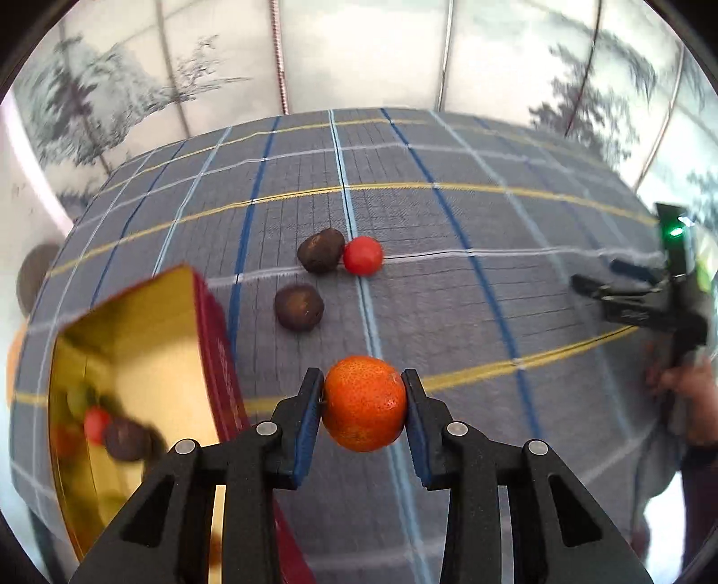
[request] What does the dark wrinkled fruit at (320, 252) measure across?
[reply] 1.5 inches
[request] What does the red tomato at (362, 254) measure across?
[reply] 1.2 inches
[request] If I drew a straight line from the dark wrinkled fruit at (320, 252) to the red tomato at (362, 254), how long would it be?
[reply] 1.2 inches
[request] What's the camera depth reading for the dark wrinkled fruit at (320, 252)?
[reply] 7.9 inches
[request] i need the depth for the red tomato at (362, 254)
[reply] 8.0 inches
